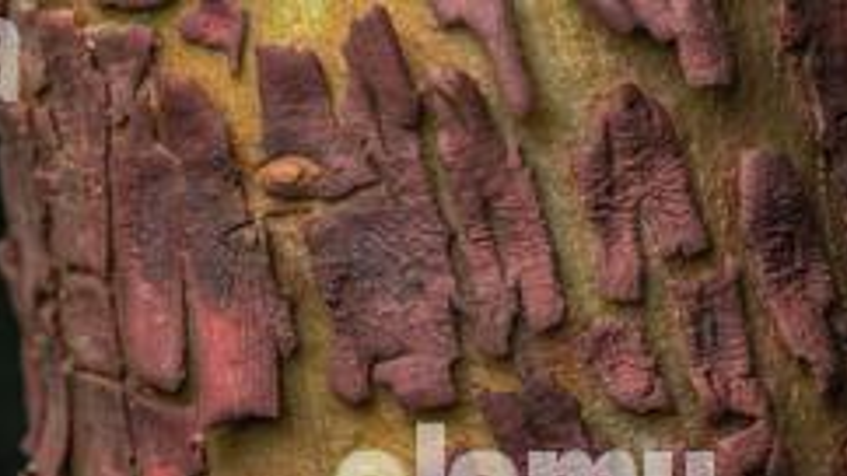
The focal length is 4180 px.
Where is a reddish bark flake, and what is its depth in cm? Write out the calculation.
Pixel: (386, 243)
Edge pixels: (376, 8), (411, 411)
Apparent size = √((411 - 376)² + (411 - 8)²) = 405 px
True size ≈ 5.6 cm
Depth = focal length × true size / apparent size = 4180 × 5.6 / 405 = 57.8 cm
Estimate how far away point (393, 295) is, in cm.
57.7
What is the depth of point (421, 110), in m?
0.576
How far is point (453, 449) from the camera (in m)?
0.578
